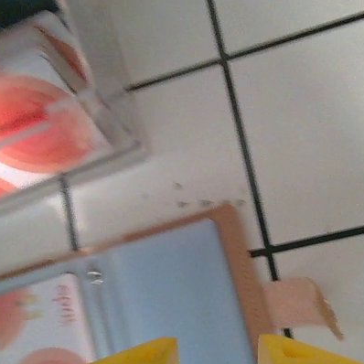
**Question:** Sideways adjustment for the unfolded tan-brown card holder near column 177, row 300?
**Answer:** Left 0.7 inches

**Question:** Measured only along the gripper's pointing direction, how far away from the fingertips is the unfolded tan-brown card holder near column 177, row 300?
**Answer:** 2.8 inches

